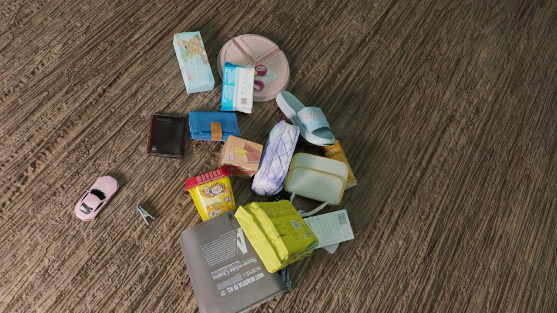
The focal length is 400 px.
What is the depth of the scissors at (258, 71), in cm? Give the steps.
Opposite edges: (224, 65), (267, 68)
Physical span parallel to the image plane ≈ 12.7 cm
Apparent span = √((267 − 224)² + (68 − 65)²) = 43 px
Distance = focal length × physical span ÷ apparent span = 400 × 12.7 ÷ 43 = 118.1 cm
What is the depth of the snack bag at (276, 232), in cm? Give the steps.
Opposite edges: (252, 202), (290, 263)
Physical span parallel to the image plane ≈ 17.2 cm
Apparent span = √((290 − 252)² + (263 − 202)²) = 72 px
Distance = focal length × physical span ÷ apparent span = 400 × 17.2 ÷ 72 = 95.6 cm
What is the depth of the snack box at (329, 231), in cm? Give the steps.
Opposite edges: (305, 222), (346, 210)
Physical span parallel to the image plane ≈ 11.6 cm
Apparent span = √((346 − 305)² + (222 − 210)²) = 43 px
Distance = focal length × physical span ÷ apparent span = 400 × 11.6 ÷ 43 = 107.9 cm
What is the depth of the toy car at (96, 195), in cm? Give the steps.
Opposite edges: (113, 177), (79, 218)
Physical span parallel to the image plane ≈ 12.9 cm
Apparent span = √((113 − 79)² + (218 − 177)²) = 53 px
Distance = focal length × physical span ÷ apparent span = 400 × 12.9 ÷ 53 = 97.4 cm
